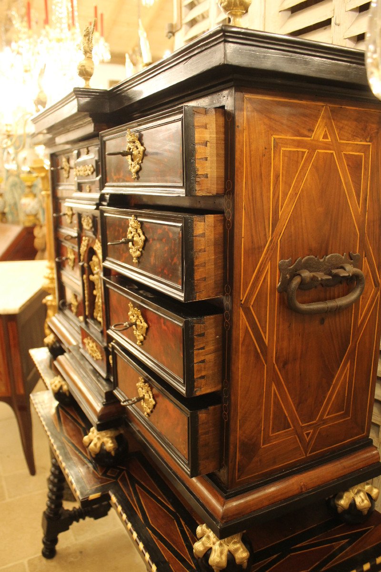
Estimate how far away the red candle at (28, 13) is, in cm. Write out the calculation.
Opposite edges: (28, 1), (28, 29)
Physical span ≈ 16.7 cm
Apparent span = 29 − 1 = 28 px
Focal length ≈ 460 px
Depth = focal length × physical span ÷ apparent span = 460 × 16.7 ÷ 28 = 274.4 cm
